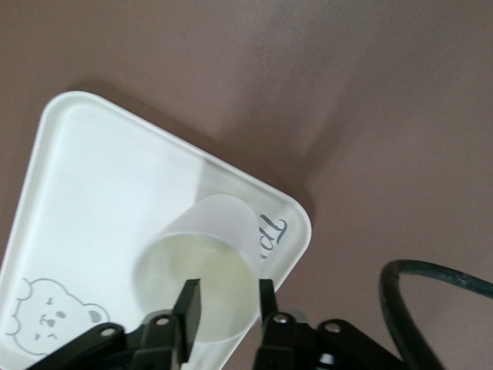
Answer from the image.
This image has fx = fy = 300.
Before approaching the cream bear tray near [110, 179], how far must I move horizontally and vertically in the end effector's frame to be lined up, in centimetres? 9.8 cm to the left / 5.6 cm up
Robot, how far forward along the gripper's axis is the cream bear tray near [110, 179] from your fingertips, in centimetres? Approximately 8.1 cm
